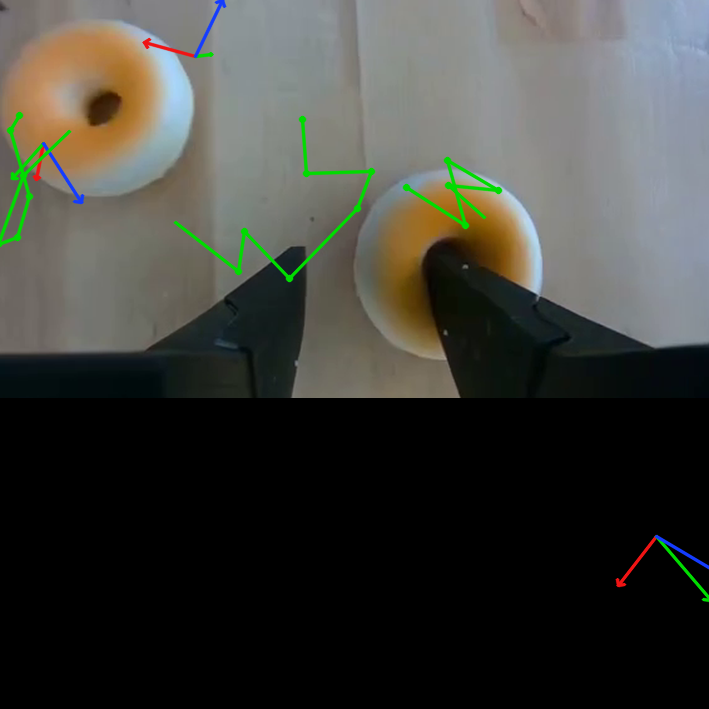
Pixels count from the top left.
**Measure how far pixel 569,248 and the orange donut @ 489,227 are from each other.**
Looks like 36 millimeters.

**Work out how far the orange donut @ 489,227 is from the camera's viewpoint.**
Roughly 101 millimeters.

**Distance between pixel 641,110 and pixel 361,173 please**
Best guess: 88 millimeters.

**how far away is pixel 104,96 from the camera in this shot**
103 millimeters from the camera.

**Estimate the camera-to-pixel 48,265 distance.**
I'd estimate 111 millimeters.

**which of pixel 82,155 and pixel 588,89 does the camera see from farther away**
pixel 588,89

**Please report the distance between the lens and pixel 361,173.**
I'd say 119 millimeters.

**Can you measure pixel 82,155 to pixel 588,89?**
roughly 143 millimeters

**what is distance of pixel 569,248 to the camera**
I'd estimate 121 millimeters.

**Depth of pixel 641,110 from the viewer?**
Its depth is about 127 millimeters.

